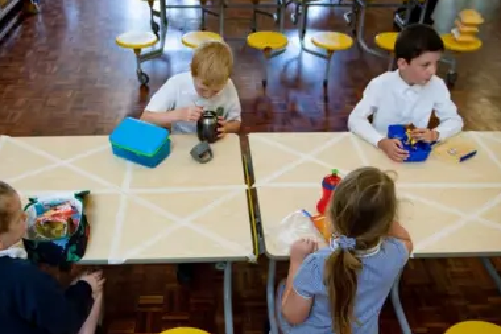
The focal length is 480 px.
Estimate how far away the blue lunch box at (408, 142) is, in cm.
192.1
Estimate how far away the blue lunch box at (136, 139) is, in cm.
185.1
